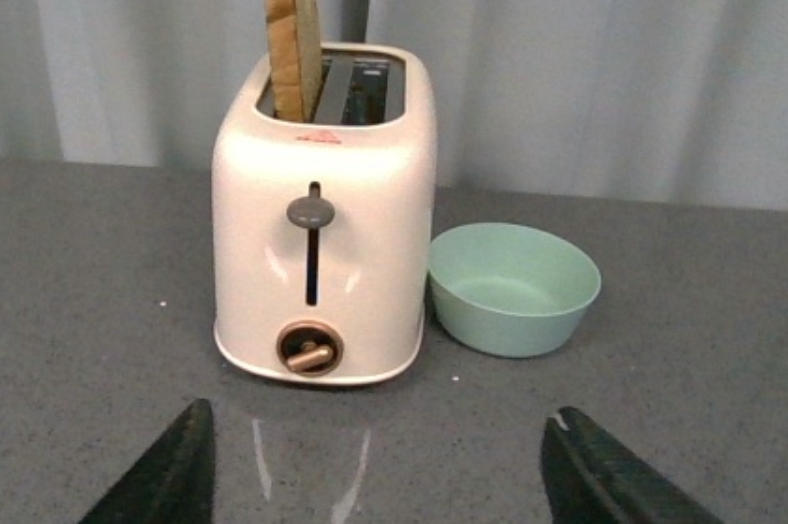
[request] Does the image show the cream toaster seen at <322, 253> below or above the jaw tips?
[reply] above
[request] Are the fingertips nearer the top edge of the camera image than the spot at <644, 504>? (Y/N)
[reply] Y
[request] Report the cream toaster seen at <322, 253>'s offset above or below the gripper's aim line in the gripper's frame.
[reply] down by 0.123 m
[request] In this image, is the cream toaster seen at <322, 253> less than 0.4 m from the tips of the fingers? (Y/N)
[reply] Y
